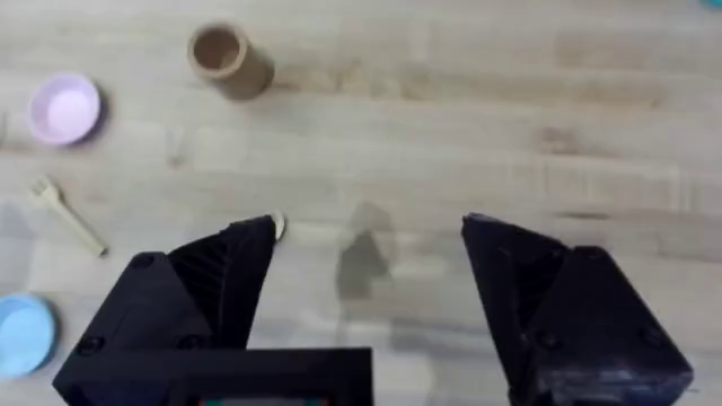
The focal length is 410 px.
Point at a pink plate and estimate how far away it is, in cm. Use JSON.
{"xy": [65, 99], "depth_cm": 44.0}
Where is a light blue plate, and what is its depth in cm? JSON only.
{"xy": [26, 316], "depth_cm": 41.1}
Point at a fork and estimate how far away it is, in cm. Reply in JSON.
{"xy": [46, 192], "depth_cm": 43.2}
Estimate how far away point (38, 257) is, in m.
0.423
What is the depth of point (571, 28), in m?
0.418
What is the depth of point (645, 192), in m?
0.387
